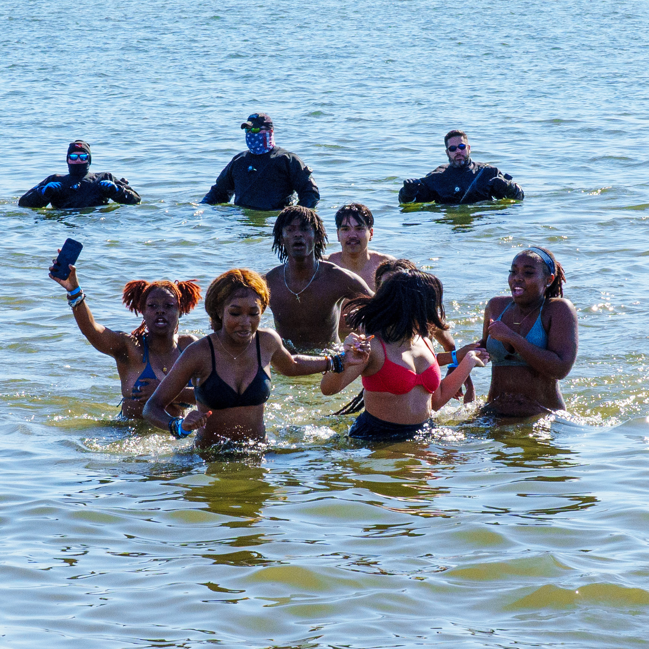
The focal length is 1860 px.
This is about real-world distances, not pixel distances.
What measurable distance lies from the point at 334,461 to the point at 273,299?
16.1 ft

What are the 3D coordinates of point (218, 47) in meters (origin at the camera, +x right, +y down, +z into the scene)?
(-3.95, -10.29, 69.25)

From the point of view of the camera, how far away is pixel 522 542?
8734 mm

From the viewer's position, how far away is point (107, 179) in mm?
28156

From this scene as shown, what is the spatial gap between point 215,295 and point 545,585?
3415 mm

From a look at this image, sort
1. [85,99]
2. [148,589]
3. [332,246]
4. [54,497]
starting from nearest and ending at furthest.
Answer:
[148,589] < [54,497] < [332,246] < [85,99]

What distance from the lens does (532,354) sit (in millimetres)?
11891

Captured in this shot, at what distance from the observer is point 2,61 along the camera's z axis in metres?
61.9

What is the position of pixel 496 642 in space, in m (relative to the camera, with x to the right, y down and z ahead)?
(0.65, 1.19, 6.99)

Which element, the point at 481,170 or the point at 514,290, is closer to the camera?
the point at 514,290

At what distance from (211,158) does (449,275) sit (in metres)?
15.4

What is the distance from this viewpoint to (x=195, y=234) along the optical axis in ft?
84.0

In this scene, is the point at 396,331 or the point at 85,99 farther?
the point at 85,99

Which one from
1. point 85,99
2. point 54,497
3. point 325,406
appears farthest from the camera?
point 85,99

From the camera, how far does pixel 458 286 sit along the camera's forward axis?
20.6 m

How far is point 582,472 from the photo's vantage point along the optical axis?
10.7 metres

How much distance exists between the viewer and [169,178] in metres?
33.0

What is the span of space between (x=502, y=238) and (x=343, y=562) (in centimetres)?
1638

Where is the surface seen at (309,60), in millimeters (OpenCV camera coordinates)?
(-508, -8897, 62781)

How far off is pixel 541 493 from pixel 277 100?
39375 mm

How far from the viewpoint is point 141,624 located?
7.36m

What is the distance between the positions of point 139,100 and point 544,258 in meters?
39.5

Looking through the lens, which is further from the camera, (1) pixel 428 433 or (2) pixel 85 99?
(2) pixel 85 99
